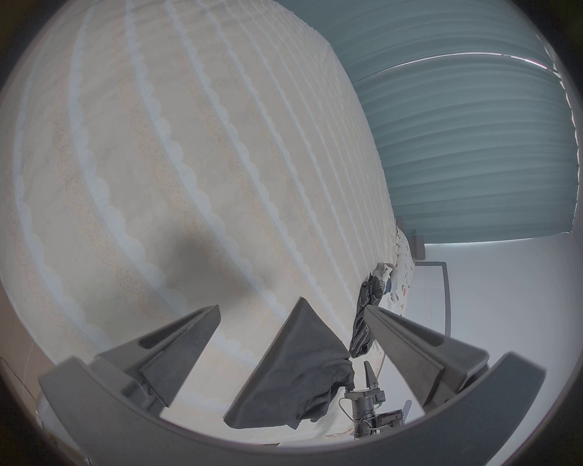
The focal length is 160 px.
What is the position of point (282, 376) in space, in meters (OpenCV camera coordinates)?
(-0.011, 0.209, 0.179)

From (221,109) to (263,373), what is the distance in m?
0.340

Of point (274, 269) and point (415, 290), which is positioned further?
point (415, 290)

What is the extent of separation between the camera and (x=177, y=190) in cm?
12.3

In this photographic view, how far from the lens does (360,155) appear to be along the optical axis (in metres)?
0.567

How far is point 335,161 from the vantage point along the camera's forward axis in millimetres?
367

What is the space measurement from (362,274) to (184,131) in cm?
53.6

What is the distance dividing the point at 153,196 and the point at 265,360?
22.9 cm

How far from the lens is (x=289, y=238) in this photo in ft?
0.753

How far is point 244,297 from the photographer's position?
0.169 metres

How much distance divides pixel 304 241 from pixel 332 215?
0.374ft

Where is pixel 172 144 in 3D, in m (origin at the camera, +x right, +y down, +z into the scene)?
(-0.114, -0.085, 0.117)

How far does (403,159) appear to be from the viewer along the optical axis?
1.104 meters

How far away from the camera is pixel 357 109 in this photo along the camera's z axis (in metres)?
0.688

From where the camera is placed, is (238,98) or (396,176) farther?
(396,176)

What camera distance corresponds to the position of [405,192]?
1260 mm

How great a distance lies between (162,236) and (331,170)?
1.143ft

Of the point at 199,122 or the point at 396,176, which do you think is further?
the point at 396,176

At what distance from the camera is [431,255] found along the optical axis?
4.095 ft

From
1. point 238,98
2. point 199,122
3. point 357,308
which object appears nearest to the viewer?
point 199,122

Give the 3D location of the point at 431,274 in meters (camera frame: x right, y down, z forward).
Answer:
(1.241, 0.361, 1.069)

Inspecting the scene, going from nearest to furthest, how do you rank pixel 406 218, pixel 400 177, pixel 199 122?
1. pixel 199 122
2. pixel 400 177
3. pixel 406 218

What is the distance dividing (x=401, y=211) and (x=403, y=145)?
650 mm
